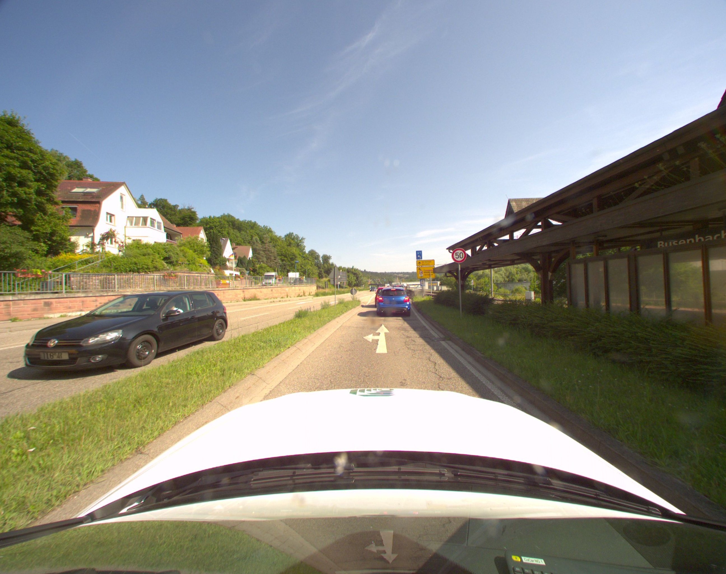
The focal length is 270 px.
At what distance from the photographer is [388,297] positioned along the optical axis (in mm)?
13615

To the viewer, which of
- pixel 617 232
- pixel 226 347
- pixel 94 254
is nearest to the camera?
pixel 226 347

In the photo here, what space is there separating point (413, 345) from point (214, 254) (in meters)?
66.0

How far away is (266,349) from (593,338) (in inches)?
259

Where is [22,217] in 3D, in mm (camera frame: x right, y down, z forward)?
(-28930, -5566, 22764)

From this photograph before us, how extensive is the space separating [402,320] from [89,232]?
3401 centimetres

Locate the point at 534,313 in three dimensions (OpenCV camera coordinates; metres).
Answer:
(4.29, 0.71, 6.99)

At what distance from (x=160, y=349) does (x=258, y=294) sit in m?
23.7

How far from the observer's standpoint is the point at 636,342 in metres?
4.34

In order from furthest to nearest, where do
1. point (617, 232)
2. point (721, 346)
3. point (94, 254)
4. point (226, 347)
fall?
1. point (94, 254)
2. point (617, 232)
3. point (226, 347)
4. point (721, 346)

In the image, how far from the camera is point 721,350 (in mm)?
3316

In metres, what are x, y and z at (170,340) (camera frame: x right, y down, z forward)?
(-4.34, 1.19, 5.98)

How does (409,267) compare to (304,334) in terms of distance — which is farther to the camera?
(409,267)

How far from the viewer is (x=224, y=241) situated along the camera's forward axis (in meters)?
78.9

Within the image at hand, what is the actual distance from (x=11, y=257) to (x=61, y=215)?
1294cm

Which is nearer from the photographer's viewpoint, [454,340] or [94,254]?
[454,340]

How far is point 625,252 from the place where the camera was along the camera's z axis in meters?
5.96

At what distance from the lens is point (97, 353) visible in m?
4.87

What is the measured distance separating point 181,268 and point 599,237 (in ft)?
110

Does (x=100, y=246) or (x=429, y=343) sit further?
(x=100, y=246)

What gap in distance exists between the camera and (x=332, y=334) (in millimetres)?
8572

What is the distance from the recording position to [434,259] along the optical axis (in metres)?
27.1

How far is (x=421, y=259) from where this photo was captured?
27.3 metres
